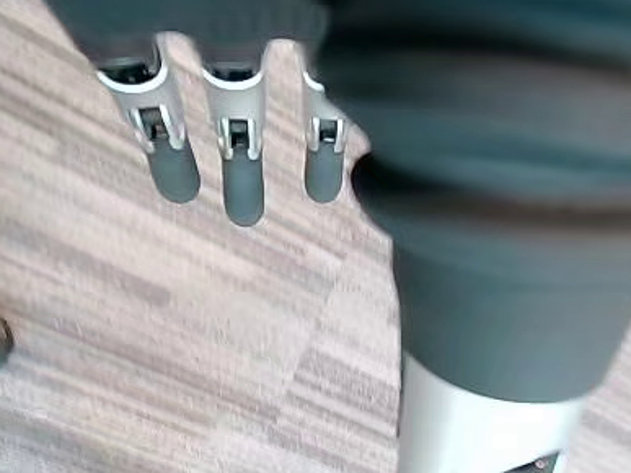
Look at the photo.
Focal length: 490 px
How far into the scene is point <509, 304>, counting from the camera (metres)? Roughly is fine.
Depth: 0.07m.

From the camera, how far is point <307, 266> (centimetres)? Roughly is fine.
Point <307, 266> sits about 60cm away.

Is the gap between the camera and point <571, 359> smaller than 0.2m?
Yes

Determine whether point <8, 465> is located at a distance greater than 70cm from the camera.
No

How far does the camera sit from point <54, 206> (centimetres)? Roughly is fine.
It's about 51cm away.

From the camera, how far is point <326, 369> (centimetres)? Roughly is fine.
I'd say 58cm.

